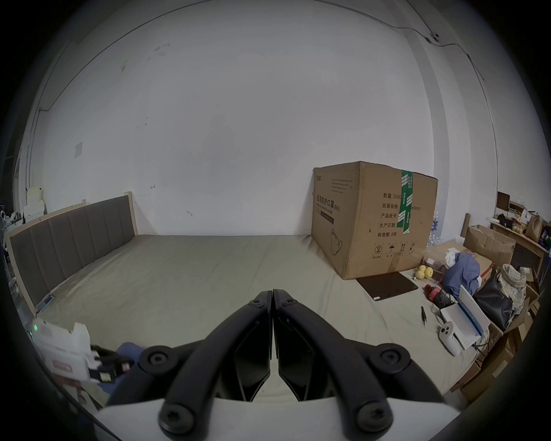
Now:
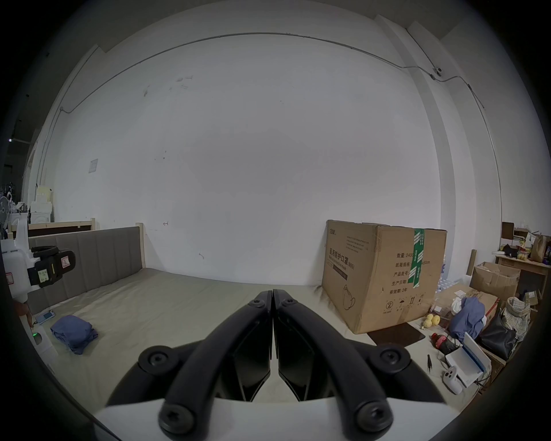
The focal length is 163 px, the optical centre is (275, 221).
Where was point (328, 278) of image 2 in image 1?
[316, 226]
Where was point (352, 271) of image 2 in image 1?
[338, 214]
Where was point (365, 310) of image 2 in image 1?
[352, 253]
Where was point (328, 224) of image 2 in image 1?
[314, 172]
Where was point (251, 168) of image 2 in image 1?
[233, 120]
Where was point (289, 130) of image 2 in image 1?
[270, 81]
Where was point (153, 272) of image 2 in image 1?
[145, 237]
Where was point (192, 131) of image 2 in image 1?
[172, 93]
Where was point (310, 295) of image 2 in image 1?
[298, 244]
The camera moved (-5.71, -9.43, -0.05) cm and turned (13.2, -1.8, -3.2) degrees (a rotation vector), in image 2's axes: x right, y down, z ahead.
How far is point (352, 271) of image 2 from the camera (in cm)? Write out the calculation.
Same point in image 1: (338, 214)
Lens distortion: too large to triangulate
Depth by eye ≈ 72.0 cm
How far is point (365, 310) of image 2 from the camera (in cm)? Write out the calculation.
Same point in image 1: (352, 253)
Lens distortion: too large to triangulate
Depth by eye ≈ 56.2 cm
